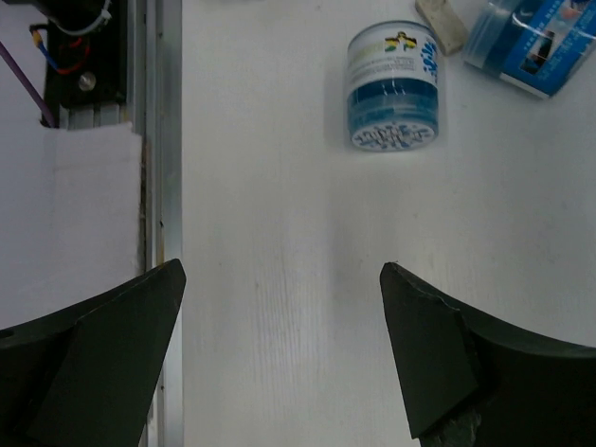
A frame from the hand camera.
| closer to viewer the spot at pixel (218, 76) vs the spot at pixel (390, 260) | spot at pixel (390, 260) |
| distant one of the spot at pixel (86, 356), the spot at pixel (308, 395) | spot at pixel (308, 395) |
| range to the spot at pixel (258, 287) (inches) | 12.2 |
